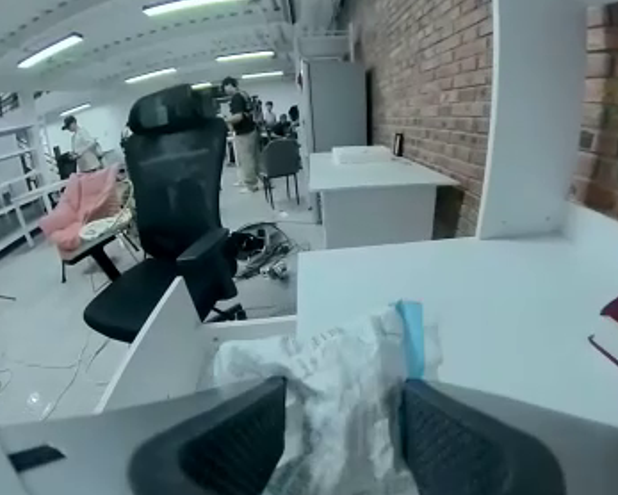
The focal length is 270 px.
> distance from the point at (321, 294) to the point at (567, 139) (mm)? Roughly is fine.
572 millimetres
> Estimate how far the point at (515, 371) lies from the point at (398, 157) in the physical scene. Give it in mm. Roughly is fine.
1643 millimetres
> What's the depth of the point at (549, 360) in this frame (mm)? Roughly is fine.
208 millimetres
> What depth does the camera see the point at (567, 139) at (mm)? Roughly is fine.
375 millimetres
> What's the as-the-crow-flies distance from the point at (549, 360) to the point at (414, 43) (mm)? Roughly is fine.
1649 millimetres
